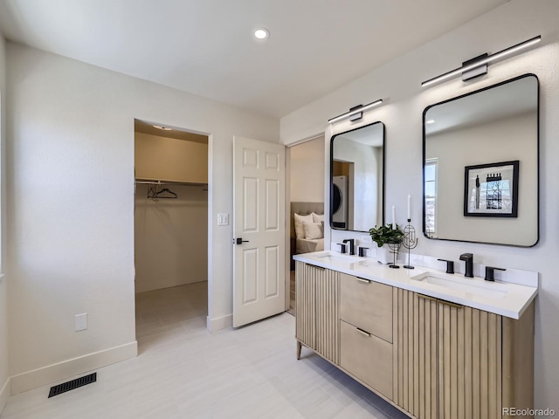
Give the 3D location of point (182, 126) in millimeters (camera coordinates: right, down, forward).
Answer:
(-986, -852, 2498)

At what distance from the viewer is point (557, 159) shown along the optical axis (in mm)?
1296

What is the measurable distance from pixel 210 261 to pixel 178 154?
91.2 inches

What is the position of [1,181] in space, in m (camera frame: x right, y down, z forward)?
(-1.91, -0.20, 1.68)

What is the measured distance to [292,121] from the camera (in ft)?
10.0

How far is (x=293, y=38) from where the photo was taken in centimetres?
172

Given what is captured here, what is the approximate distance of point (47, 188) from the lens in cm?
188

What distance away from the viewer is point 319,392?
5.82 ft

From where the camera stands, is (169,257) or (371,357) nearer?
(371,357)

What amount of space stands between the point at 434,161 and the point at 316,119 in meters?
1.35

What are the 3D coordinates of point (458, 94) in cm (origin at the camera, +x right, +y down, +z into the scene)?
(121, -77, 165)

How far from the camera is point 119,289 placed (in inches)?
85.1

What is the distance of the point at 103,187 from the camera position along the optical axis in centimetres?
209

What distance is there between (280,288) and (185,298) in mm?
1536

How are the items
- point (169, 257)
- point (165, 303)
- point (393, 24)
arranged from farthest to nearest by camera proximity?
1. point (169, 257)
2. point (165, 303)
3. point (393, 24)

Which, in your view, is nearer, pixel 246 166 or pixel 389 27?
pixel 389 27

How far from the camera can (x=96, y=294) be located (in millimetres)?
2059

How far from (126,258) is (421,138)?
2654 millimetres

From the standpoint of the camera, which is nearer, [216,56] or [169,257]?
[216,56]

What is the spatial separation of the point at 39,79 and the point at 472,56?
3.07 m

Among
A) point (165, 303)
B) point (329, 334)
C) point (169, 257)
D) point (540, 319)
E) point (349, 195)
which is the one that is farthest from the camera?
point (169, 257)

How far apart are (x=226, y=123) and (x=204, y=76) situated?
620mm

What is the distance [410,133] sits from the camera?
190 cm
